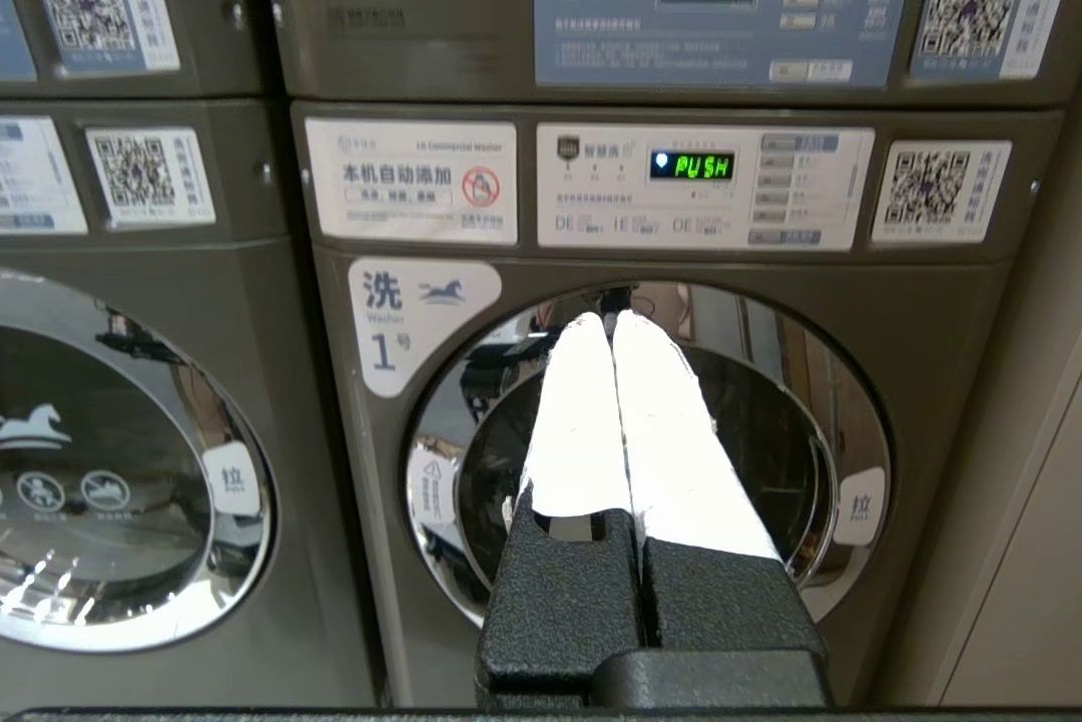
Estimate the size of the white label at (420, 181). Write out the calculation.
True span ≈ 18.6 cm
Opposite edges: (313, 179), (516, 183)
Span in pixels = √((516 - 313)² + (183 - 179)²) = 203 px
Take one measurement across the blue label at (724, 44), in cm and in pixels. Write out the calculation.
True span ≈ 28.0 cm
Opposite edges: (534, 44), (894, 44)
Span in pixels = 894 - 534 = 360 px
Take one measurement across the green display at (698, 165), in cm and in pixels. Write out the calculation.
True span ≈ 7.0 cm
Opposite edges: (650, 164), (733, 166)
Span in pixels = √((733 - 650)² + (166 - 164)²) = 83 px
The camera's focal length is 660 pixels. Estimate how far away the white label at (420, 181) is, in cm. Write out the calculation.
Distance = focal length × true span / span in pixels = 660 × 18.6 / 203 = 60.5 cm
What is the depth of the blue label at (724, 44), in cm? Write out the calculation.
Distance = focal length × true span / span in pixels = 660 × 28.0 / 360 = 51.3 cm
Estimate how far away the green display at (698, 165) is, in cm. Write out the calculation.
Distance = focal length × true span / span in pixels = 660 × 7.0 / 83 = 55.7 cm
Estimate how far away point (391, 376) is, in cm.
67.3
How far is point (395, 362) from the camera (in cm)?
66.4
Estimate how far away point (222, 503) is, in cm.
77.6
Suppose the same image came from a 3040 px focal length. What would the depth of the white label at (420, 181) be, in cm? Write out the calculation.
Distance = focal length × true span / span in pixels = 3040 × 18.6 / 203 = 278.5 cm
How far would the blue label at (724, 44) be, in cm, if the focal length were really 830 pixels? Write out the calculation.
Distance = focal length × true span / span in pixels = 830 × 28.0 / 360 = 64.6 cm
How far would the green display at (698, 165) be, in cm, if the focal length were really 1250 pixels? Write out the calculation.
Distance = focal length × true span / span in pixels = 1250 × 7.0 / 83 = 105.4 cm
